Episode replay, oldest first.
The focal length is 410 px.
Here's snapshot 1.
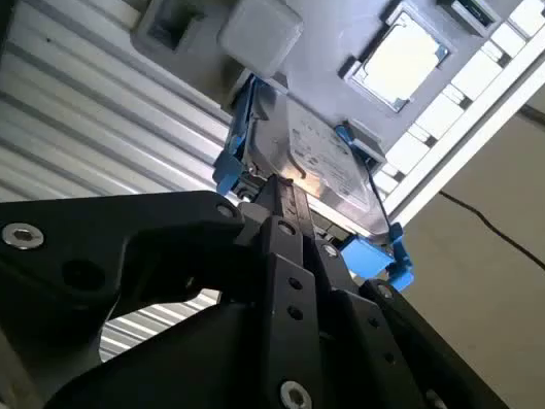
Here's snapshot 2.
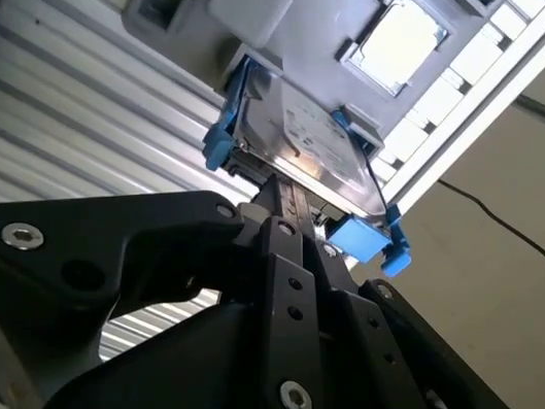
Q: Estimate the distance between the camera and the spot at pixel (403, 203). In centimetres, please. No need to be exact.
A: 38 cm.
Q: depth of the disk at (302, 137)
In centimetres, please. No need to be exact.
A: 23 cm.
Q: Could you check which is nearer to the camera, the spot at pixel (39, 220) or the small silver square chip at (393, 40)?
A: The spot at pixel (39, 220).
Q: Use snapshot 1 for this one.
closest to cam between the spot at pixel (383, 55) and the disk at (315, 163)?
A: The disk at (315, 163).
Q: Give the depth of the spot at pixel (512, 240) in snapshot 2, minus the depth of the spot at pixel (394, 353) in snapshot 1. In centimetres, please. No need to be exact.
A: 134 cm.
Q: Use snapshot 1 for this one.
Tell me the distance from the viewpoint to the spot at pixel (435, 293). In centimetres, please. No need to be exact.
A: 155 cm.
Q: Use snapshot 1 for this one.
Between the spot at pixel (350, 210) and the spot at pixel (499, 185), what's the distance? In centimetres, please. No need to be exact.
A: 129 cm.
